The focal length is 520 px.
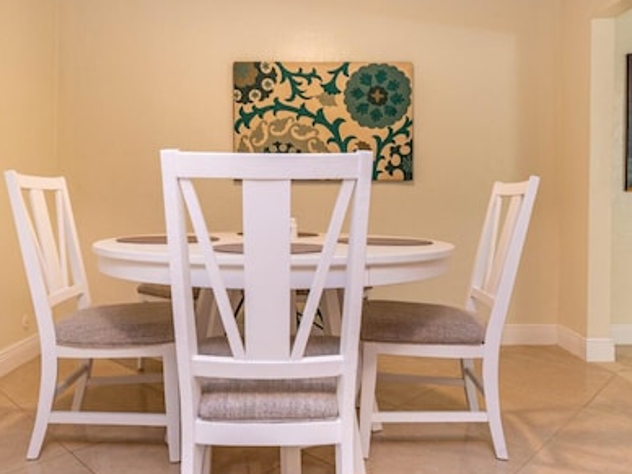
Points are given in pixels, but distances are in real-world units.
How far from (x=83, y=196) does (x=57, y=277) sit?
4.96ft

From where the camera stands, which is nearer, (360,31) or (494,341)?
(494,341)

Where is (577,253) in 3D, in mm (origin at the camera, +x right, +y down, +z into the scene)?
(1520, 101, 3181)

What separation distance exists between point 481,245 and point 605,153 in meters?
1.38

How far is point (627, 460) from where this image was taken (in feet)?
5.88

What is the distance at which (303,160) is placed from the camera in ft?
3.32

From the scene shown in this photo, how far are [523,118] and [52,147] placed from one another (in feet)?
9.55

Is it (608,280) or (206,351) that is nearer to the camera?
(206,351)

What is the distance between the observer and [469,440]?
6.30 ft

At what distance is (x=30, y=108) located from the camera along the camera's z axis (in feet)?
9.29

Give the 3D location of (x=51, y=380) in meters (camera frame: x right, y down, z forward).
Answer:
(-0.87, 0.47, 1.64)

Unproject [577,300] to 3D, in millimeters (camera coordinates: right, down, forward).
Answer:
(1522, 378, 3171)

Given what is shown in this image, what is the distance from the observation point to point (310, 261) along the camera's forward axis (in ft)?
4.21

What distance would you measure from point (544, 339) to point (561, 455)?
5.53 ft

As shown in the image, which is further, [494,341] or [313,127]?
[313,127]

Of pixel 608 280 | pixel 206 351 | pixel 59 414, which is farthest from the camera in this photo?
pixel 608 280

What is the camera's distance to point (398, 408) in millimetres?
2237

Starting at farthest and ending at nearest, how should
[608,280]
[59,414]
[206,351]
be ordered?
[608,280]
[59,414]
[206,351]

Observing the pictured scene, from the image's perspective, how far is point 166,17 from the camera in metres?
3.22

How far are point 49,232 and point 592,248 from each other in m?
2.79

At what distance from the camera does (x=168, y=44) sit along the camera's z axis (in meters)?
3.22

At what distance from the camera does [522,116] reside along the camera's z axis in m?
3.40

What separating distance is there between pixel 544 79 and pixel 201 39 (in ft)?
7.04
